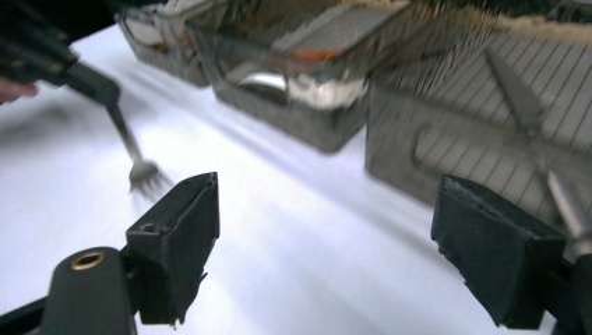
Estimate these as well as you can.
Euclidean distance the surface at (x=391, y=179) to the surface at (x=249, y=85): 13 cm
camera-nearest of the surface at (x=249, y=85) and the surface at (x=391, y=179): The surface at (x=391, y=179)
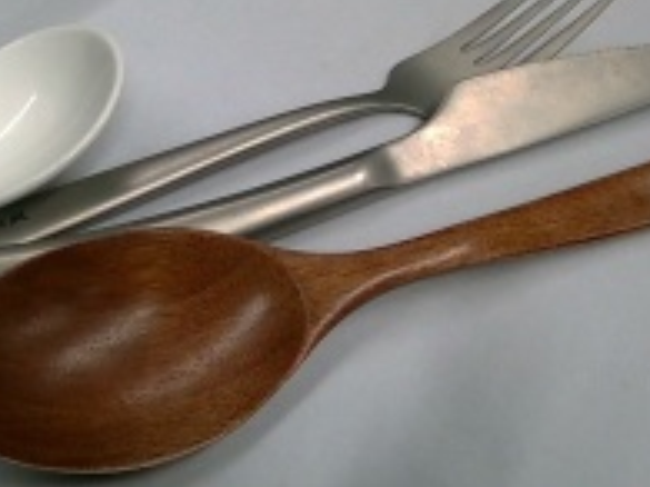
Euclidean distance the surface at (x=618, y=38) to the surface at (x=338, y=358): 14 cm
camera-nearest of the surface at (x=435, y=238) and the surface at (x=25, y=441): The surface at (x=25, y=441)
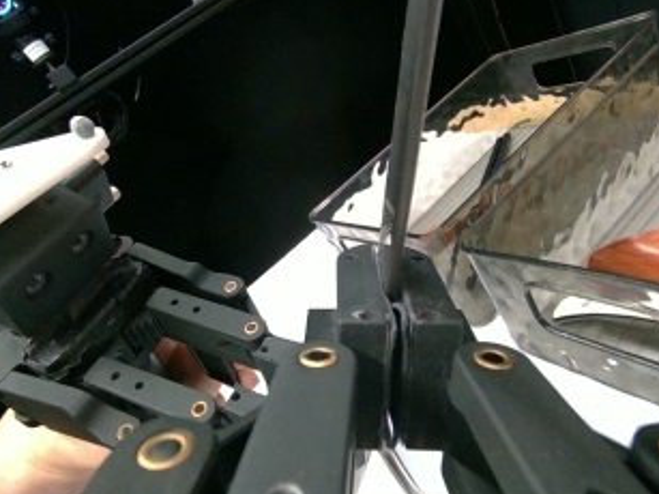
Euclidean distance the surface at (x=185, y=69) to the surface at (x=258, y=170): 21 cm
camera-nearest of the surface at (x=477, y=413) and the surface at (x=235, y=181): The surface at (x=477, y=413)
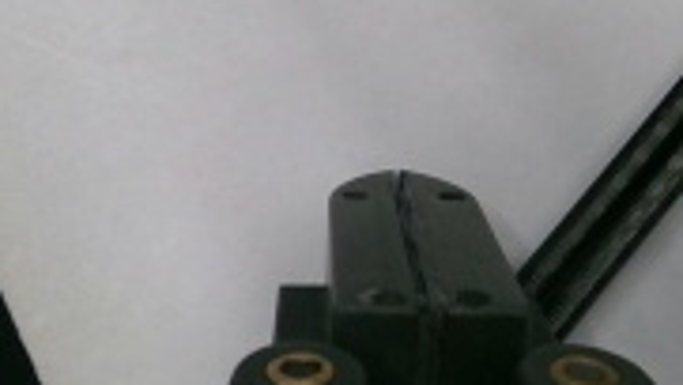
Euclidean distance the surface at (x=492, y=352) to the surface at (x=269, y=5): 7 cm
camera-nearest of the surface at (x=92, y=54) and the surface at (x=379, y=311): The surface at (x=379, y=311)
